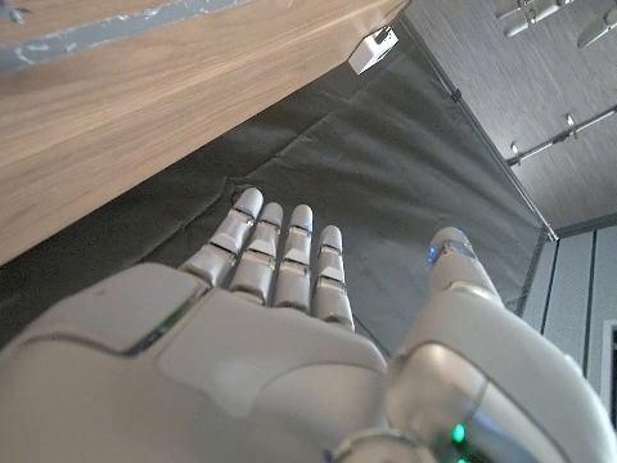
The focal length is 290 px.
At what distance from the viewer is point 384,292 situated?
1.986 ft

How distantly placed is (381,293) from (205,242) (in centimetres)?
36.3

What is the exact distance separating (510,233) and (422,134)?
429 mm

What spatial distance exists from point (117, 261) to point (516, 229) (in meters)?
1.087

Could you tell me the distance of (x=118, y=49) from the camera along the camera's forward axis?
233 millimetres

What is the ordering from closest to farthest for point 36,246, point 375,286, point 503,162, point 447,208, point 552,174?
point 36,246, point 375,286, point 447,208, point 503,162, point 552,174

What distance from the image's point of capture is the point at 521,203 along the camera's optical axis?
97.8 cm

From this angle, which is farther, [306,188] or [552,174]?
[552,174]

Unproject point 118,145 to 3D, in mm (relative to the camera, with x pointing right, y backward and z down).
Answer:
(-207, -328, -86)

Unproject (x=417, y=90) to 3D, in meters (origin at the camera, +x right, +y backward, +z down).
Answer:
(0.338, -0.882, -0.401)

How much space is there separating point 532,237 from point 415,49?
2.299ft

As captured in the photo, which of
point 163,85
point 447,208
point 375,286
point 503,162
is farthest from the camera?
point 503,162

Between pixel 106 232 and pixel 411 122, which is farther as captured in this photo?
pixel 411 122

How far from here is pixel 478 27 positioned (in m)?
1.665

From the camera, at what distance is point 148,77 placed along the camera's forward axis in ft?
0.916

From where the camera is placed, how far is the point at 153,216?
45.5cm

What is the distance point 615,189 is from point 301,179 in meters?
2.502

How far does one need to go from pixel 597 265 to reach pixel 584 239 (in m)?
0.304

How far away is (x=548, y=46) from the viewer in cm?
159.1

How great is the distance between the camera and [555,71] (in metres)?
1.641

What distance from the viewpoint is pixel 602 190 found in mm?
1923

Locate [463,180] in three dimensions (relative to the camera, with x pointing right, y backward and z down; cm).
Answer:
(47.5, -85.5, -14.3)

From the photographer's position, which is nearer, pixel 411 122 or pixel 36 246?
pixel 36 246
